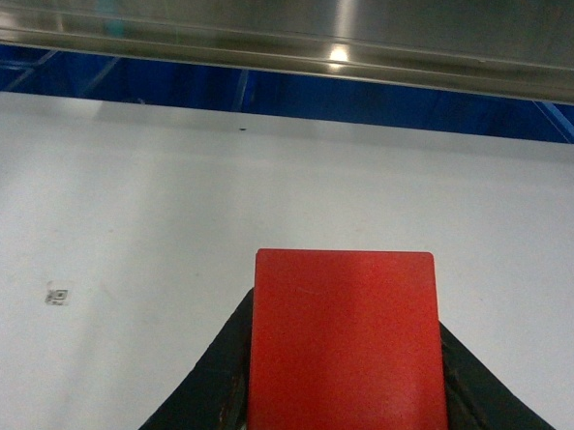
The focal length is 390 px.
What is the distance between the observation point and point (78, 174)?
371 mm

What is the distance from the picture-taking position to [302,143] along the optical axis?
0.424m

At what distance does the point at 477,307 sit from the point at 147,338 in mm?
264

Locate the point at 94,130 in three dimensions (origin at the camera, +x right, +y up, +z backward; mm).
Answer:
(-202, 88, -409)

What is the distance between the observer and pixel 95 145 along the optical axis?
396 mm

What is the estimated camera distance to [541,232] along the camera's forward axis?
381mm

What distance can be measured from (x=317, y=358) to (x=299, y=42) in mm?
323

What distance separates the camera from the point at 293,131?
1.423ft

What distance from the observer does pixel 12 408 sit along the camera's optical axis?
0.247 m

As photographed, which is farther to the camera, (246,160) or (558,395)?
(246,160)

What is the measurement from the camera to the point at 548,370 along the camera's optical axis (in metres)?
0.291

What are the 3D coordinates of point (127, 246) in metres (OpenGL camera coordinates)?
(-0.133, -0.027, -0.326)

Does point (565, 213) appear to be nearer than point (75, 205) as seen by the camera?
No

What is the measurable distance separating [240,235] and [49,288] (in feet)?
0.500

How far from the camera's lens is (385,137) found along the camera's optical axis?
0.445m

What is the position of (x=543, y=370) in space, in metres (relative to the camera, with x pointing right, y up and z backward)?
(0.198, -0.121, -0.291)

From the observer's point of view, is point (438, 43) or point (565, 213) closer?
point (438, 43)

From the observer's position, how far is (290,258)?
76 mm

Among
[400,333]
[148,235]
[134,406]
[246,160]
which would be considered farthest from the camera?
[246,160]

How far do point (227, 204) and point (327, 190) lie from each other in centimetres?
9.9

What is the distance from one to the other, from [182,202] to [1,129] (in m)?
0.213

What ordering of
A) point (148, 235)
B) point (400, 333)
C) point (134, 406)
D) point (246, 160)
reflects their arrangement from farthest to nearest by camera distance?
point (246, 160)
point (148, 235)
point (134, 406)
point (400, 333)

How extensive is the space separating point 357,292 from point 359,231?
0.949 ft
